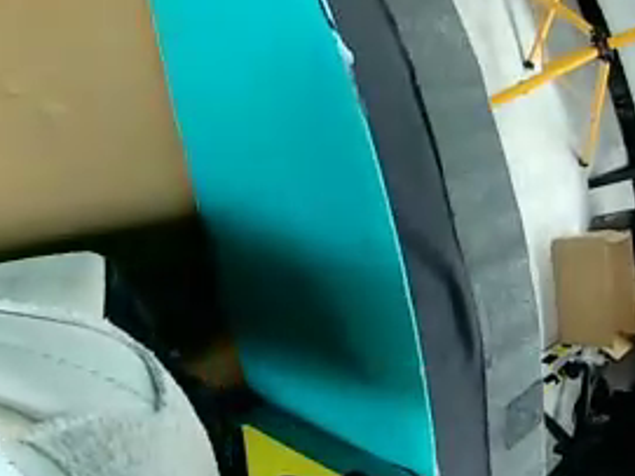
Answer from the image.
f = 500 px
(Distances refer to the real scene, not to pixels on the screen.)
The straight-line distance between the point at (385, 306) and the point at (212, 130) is 0.127 m.
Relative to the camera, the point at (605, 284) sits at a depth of 1.564 m.
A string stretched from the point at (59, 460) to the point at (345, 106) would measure 0.120 m.
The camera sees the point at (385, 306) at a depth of 0.150 m.
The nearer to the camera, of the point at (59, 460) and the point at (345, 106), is the point at (59, 460).
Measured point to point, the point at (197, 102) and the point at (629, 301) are 1.853 m apart.
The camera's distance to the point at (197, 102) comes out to 0.234 m.
